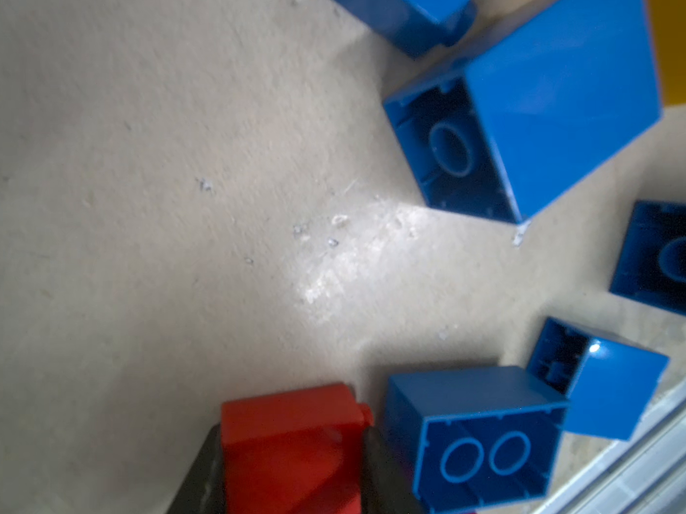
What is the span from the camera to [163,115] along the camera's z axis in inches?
2.77

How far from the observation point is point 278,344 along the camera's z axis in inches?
3.59

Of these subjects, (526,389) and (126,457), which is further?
(526,389)

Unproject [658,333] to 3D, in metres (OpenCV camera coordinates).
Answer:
(0.118, 0.027, 0.140)

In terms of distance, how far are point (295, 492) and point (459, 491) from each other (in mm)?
49

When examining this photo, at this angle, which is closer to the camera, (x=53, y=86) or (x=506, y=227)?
(x=53, y=86)

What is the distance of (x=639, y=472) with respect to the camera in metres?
0.159

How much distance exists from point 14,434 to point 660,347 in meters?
0.214

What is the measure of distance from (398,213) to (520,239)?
42 millimetres

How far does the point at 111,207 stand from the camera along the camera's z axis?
0.070 metres

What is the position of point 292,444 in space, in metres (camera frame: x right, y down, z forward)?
(-0.013, 0.044, 0.082)

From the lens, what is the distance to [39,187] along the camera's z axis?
0.213ft

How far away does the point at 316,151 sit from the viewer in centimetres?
8.3

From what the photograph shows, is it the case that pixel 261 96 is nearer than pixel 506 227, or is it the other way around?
pixel 261 96

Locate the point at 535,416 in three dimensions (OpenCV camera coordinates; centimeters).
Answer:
(5.5, 4.4, 10.4)

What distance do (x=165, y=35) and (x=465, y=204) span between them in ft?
0.249

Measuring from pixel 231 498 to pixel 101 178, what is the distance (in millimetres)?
78

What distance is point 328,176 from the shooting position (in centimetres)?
8.6

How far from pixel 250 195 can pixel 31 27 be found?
0.174ft

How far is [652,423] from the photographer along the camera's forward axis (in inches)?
6.03

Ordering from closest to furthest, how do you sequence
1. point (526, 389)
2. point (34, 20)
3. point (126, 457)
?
point (34, 20), point (126, 457), point (526, 389)

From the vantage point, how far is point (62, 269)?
70 mm

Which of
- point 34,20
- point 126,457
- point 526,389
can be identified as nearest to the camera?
point 34,20
